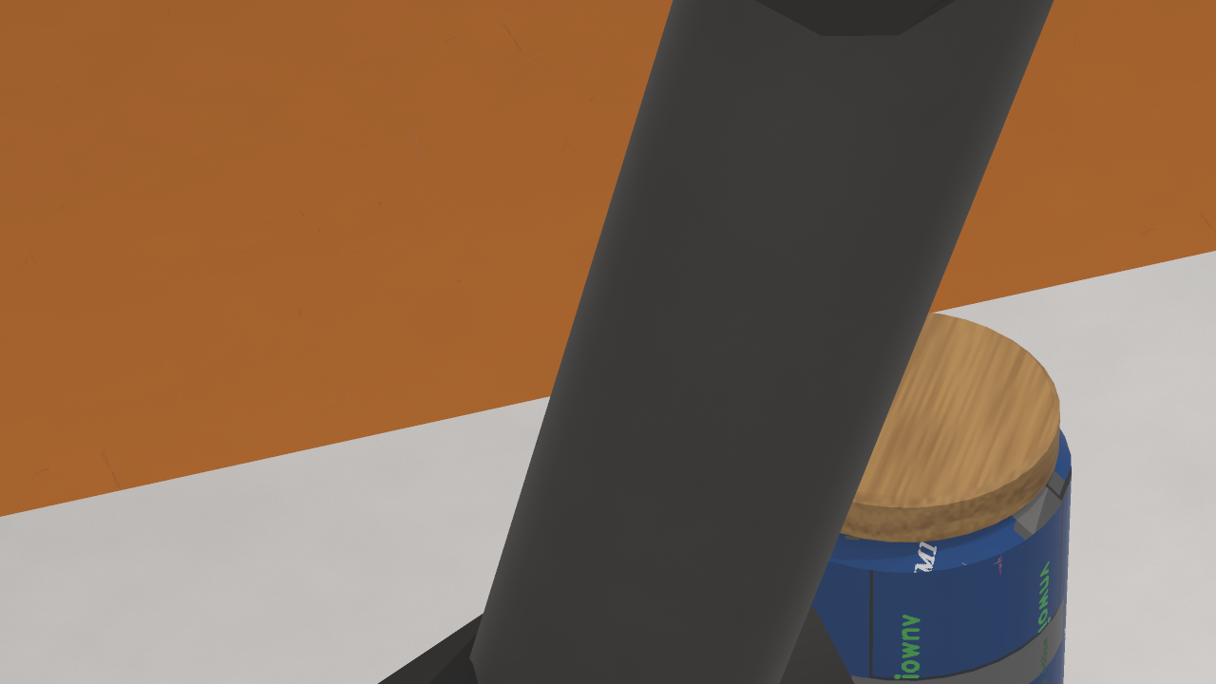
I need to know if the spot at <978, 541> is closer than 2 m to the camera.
Yes.
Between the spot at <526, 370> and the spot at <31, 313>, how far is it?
About 0.267 m.
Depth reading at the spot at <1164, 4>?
About 2.682 m.
